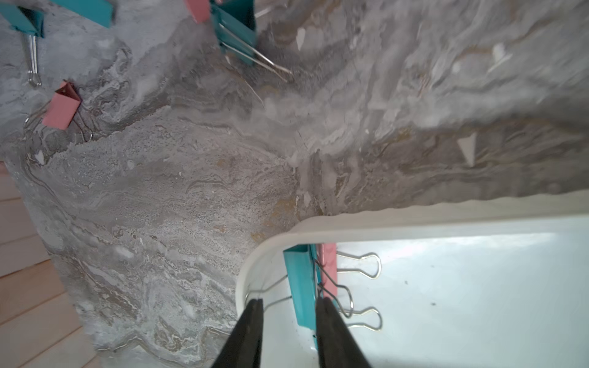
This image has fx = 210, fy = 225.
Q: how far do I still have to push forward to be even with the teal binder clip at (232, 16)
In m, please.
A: 0.078 metres
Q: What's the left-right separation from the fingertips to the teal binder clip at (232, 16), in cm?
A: 3.1 centimetres left
